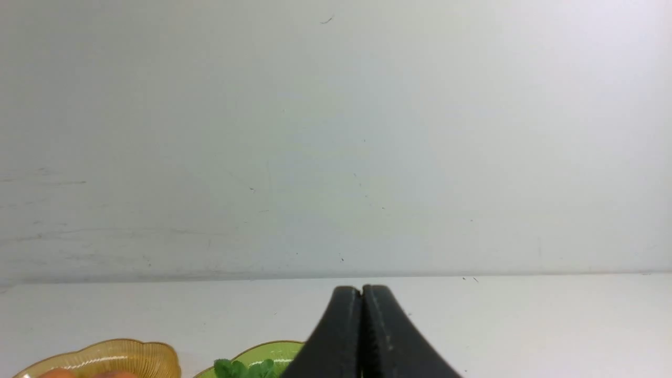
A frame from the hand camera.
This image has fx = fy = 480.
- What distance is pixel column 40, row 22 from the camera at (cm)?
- Roughly 77.1 cm from the viewpoint.
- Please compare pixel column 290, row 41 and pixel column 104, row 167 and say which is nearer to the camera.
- That would be pixel column 290, row 41.
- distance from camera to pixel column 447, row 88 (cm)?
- 71.6 cm from the camera.
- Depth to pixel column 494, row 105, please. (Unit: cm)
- It's about 71.5 cm away.
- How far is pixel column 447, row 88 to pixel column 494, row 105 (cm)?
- ~7.4 cm
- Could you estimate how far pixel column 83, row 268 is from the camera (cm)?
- It's 95.9 cm away.
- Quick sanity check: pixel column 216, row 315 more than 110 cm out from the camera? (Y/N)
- N
